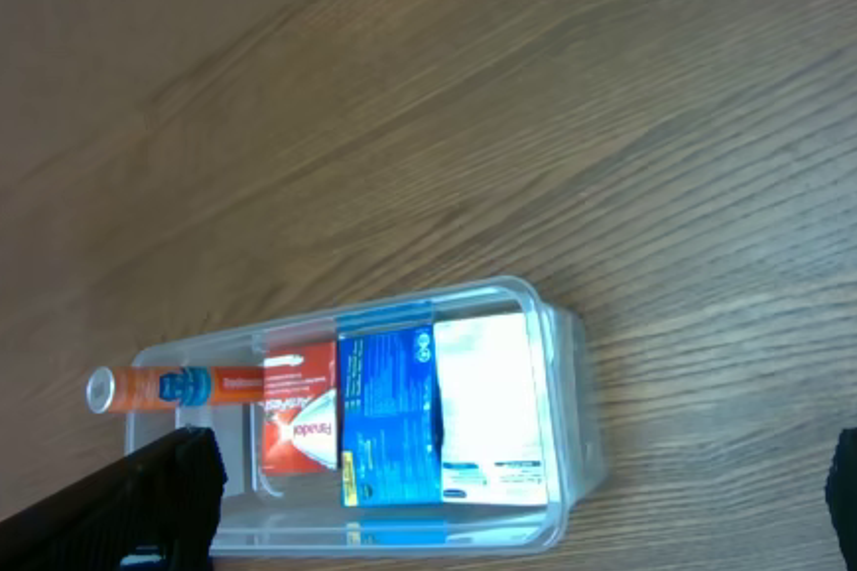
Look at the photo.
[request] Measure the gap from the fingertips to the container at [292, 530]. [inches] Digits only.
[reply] 14.9
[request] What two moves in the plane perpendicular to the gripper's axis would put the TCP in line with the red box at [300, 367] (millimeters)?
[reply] left by 159 and down by 212
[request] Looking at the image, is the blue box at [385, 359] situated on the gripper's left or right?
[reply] left
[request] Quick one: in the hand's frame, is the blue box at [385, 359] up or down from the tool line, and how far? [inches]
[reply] down by 7.3
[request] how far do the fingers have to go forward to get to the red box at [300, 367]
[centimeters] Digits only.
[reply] 30.7
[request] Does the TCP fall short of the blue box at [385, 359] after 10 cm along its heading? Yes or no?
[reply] yes
